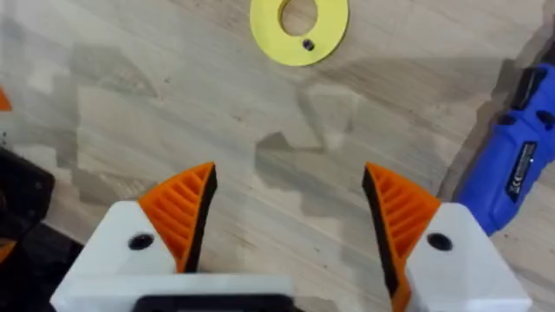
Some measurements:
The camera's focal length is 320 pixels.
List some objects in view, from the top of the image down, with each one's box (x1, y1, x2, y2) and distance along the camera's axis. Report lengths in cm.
1. yellow ring: [250, 0, 349, 66], 28.2 cm
2. blue cordless screwdriver: [454, 44, 555, 236], 25.5 cm

